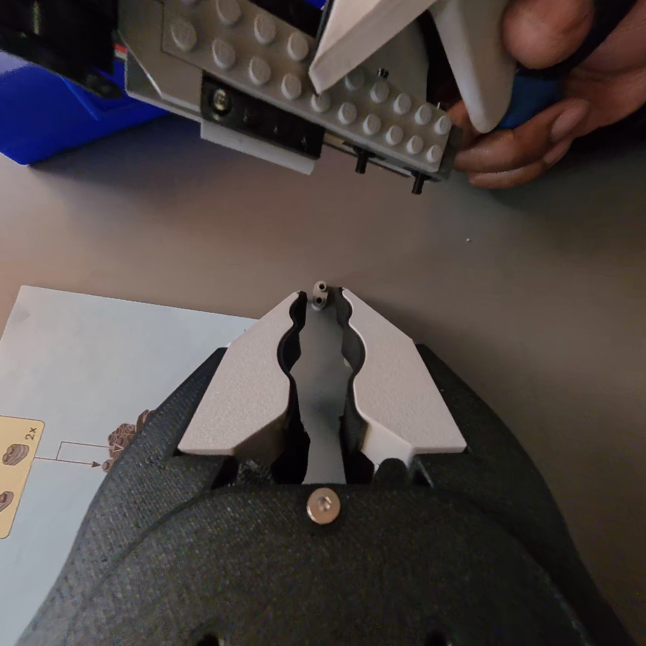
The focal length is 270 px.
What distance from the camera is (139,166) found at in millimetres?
164

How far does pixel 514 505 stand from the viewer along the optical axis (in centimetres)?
5.4

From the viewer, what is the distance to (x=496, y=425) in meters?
0.07

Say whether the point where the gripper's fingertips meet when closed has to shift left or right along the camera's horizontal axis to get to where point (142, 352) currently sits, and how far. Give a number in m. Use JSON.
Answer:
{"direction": "left", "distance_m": 0.095}

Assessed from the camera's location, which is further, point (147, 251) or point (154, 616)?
point (147, 251)

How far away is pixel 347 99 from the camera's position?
73 mm

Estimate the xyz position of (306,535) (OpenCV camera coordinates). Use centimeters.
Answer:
(-0.3, 3.7, 4.7)

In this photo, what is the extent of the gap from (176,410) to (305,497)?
4.3 cm

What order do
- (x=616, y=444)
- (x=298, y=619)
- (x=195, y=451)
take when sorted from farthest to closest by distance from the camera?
(x=616, y=444) → (x=195, y=451) → (x=298, y=619)

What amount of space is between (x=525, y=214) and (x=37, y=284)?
294 mm

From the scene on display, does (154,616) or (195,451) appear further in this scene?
(195,451)

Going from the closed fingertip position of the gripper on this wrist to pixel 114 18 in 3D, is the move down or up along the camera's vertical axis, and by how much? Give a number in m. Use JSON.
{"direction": "up", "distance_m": 0.043}

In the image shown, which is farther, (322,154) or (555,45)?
(322,154)

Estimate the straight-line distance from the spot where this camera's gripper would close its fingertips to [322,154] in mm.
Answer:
96

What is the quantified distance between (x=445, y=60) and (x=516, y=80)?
0.104ft

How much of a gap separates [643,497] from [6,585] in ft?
1.04

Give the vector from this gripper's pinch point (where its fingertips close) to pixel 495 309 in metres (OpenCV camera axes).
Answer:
(0.105, 0.008, 0.012)

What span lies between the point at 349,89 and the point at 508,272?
5.89 inches

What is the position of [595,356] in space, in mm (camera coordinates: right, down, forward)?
(165, 20, 164)

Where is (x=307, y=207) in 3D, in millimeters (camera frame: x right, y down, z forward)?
(-10, -72, 168)

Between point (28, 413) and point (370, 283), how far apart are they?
0.614ft

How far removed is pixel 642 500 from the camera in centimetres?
15.0

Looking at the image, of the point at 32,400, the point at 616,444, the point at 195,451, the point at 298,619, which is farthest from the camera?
the point at 616,444

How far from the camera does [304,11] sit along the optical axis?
0.07 metres

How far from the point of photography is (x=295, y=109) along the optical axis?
0.07 metres

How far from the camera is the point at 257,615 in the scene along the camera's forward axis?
3.9cm

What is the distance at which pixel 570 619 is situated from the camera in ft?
0.13
